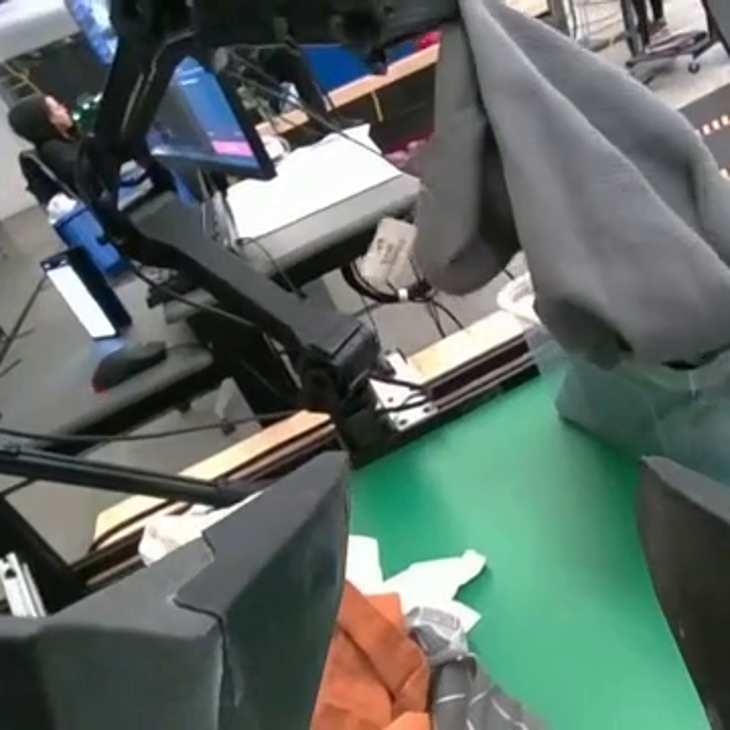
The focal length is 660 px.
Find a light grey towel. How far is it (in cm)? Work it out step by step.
Position in the image: (572, 179)
Edges: (545, 323), (660, 102)
Size in pixels = √((660 - 545)² + (323 - 102)²) = 249 px
Actual size ≈ 17.0 cm
Distance = focal length · actual size / size in pixels = 660 · 17.0 / 249 = 45.1 cm
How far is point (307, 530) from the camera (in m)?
0.079
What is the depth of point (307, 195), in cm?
113.4
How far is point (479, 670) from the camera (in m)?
0.463
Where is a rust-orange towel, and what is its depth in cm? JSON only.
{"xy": [374, 696], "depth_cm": 44.4}
